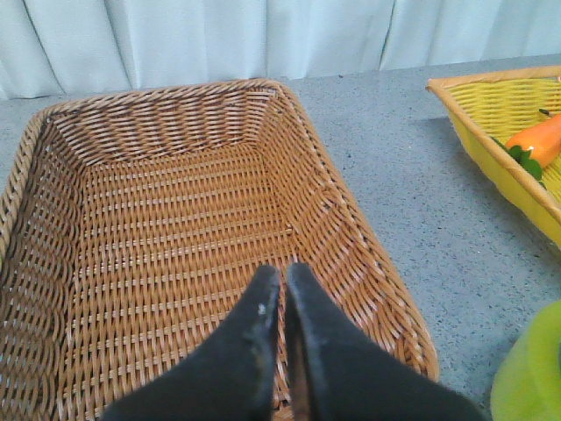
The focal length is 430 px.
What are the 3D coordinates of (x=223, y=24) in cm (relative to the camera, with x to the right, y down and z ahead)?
(-7.0, -20.3, 52.5)

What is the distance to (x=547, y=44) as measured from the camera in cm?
66.5

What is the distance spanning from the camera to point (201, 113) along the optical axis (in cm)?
43.0

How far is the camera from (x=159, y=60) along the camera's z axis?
540 millimetres

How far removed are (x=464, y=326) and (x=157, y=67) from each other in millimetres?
448

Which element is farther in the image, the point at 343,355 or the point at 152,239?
the point at 152,239

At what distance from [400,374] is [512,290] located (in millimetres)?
318

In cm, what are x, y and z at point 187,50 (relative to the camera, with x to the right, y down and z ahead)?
(-11.6, -17.6, 53.8)

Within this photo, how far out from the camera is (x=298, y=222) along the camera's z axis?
0.346 metres

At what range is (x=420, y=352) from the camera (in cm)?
22.1

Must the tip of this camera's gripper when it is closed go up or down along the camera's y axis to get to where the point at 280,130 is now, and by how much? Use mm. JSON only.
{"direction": "up", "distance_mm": 92}

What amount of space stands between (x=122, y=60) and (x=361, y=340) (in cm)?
53.6

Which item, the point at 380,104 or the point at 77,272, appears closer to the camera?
the point at 77,272

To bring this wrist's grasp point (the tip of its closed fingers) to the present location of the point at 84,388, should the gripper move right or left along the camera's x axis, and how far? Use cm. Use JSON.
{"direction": "left", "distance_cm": 11.6}

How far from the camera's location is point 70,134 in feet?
1.319

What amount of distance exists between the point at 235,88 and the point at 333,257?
8.29 inches

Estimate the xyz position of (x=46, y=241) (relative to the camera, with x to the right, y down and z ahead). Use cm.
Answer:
(-16.8, 3.5, 31.4)

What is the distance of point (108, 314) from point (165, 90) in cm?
21.8

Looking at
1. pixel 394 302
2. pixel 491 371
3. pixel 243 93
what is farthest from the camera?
pixel 243 93

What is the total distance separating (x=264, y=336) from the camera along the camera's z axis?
7.5 centimetres

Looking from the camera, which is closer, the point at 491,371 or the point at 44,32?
the point at 491,371

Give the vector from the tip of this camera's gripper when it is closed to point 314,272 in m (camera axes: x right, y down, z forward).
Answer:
(0.024, 0.024, 0.195)

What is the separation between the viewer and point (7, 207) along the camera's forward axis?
11.72 inches

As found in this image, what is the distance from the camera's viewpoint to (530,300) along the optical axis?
32.5 cm

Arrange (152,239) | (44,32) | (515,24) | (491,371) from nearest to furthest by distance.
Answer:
1. (491,371)
2. (152,239)
3. (44,32)
4. (515,24)

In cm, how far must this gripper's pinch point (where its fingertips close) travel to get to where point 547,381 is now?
16.4

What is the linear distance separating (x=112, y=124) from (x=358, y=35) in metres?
0.330
